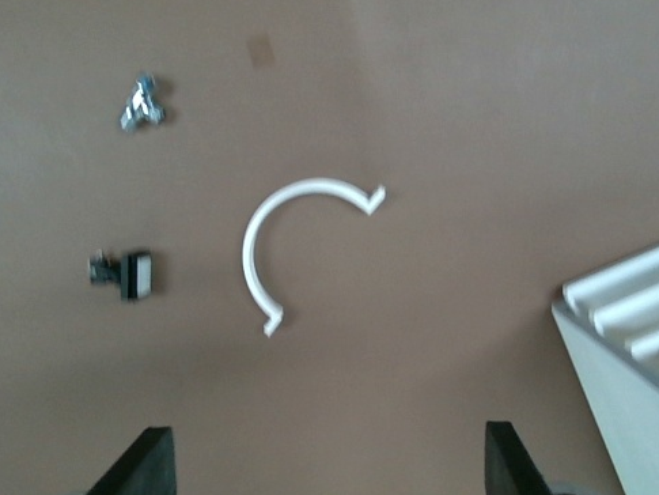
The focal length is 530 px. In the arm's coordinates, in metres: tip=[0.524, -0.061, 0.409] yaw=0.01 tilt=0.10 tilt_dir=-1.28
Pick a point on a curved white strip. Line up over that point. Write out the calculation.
Curved white strip: pixel (317, 185)
Spot straight below the gripper: (345, 224)
Gap right in the image ≈ -0.029 m
Gap up in the image ≈ 0.043 m
Image right, in the arm's axes = (cos(yaw), sin(yaw)) = (cos(0.01), sin(0.01)) = (1.000, 0.010)
Image up, in the arm's axes = (-sin(yaw), cos(yaw)) = (-0.010, 1.000)
Move = gap right × image right + gap up × image up = -0.029 × (1.000, 0.010) + 0.043 × (-0.010, 1.000) = (-0.029, 0.043) m
Target = tip + move = (0.524, -0.061) + (-0.029, 0.043) = (0.495, -0.018) m
Length of the move = √((-0.029)² + 0.043²) = 0.052 m
Lined up before moving (within 0.02 m)? 0.052 ≥ 0.02, so no
